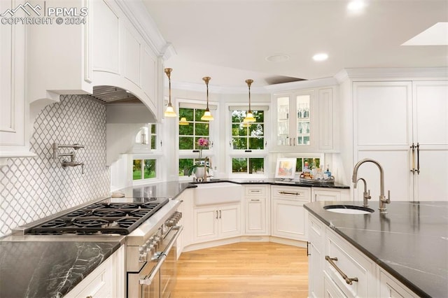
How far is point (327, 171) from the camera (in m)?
4.219
